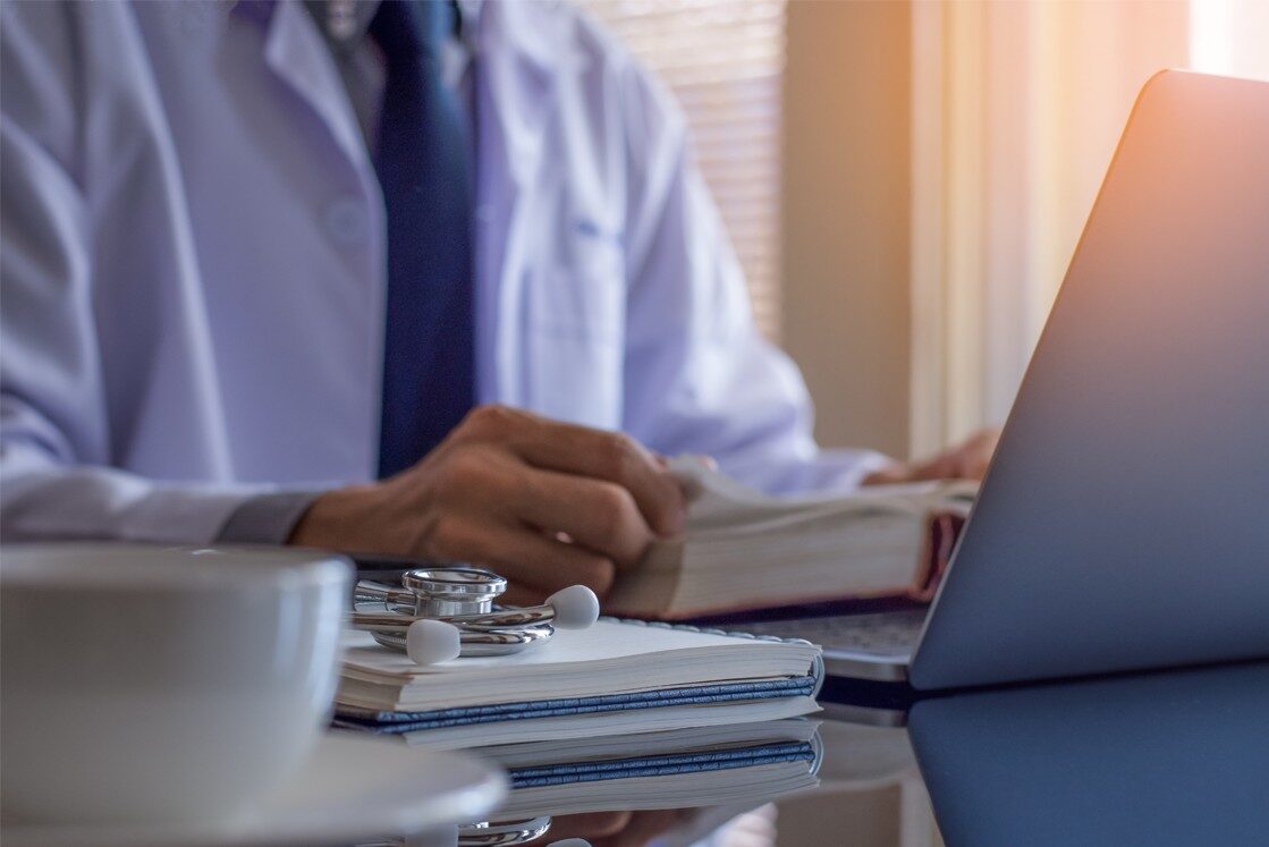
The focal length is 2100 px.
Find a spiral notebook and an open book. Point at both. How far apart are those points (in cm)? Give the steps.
Spiral notebook: at (578, 687), depth ≈ 62.7 cm
Open book: at (795, 548), depth ≈ 87.5 cm
Difference in the image plane ≈ 8.7 cm
Depth difference = 87.5 - 62.7 = 24.8 cm
Distance = sqrt(difference in the image plane^2 + depth difference^2) = sqrt(8.7^2 + 24.8^2) = 26.3 cm
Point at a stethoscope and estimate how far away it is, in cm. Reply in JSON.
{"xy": [460, 613], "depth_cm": 68.2}
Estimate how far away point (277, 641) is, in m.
0.48
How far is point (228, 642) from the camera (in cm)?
47.4
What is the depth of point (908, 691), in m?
0.77
